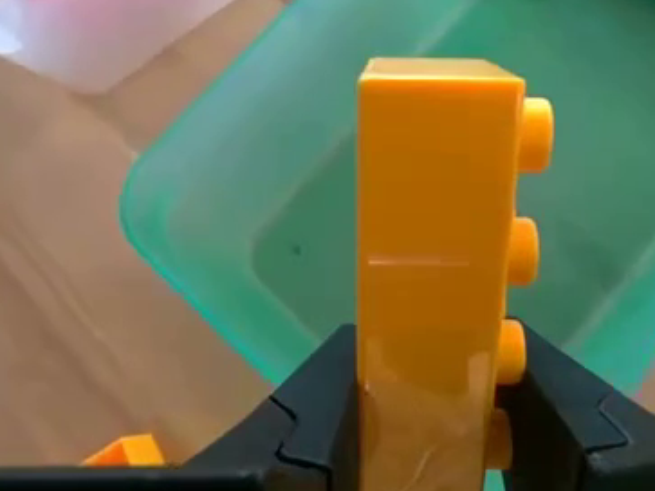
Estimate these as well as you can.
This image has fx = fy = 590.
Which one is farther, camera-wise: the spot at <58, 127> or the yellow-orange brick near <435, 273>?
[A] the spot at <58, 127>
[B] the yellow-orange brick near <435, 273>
A
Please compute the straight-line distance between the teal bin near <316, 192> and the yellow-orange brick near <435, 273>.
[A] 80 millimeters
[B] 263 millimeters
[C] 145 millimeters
C
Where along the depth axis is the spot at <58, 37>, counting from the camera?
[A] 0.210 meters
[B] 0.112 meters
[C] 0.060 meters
A
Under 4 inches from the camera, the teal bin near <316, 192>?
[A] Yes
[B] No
B
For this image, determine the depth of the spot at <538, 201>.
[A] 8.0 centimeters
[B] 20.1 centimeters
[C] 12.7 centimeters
B
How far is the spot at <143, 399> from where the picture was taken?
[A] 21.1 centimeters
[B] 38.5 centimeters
A
